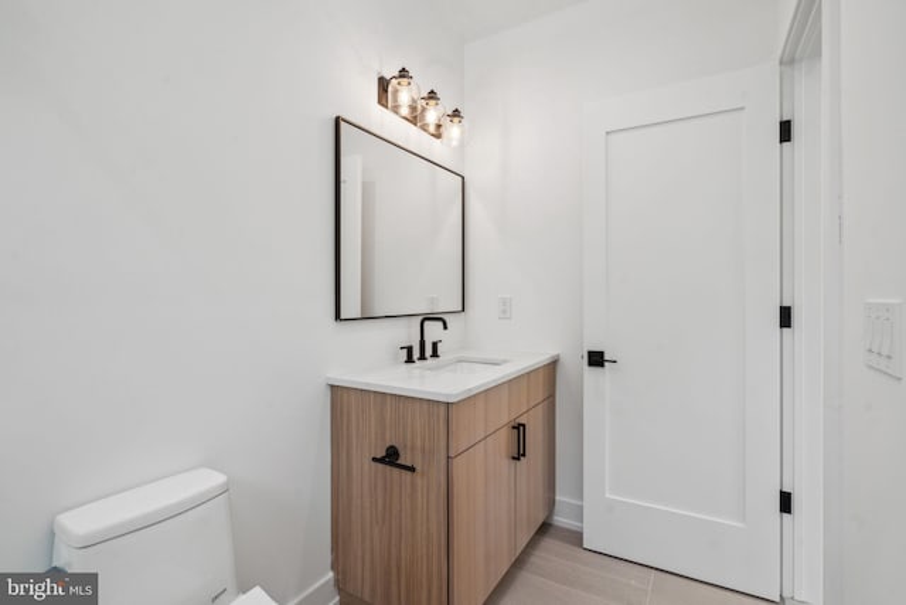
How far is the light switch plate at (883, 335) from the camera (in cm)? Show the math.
Edges: (889, 300), (888, 376)
Physical span ≈ 12.9 cm
Apparent span = √((889 − 888)² + (376 − 300)²) = 76 px
Focal length ≈ 450 px
Depth = focal length × physical span / apparent span = 450 × 12.9 / 76 = 76.4 cm
